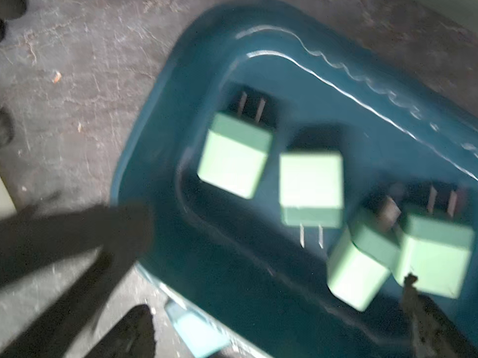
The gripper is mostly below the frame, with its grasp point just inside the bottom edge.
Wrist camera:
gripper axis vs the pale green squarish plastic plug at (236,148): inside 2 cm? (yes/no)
No.
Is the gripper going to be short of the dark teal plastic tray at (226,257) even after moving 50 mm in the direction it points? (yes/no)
Yes.
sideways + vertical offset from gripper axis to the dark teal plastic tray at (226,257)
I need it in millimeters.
Left by 39 mm, down by 88 mm.
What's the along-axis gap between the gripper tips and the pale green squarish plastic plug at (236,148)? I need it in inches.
5.2 in.
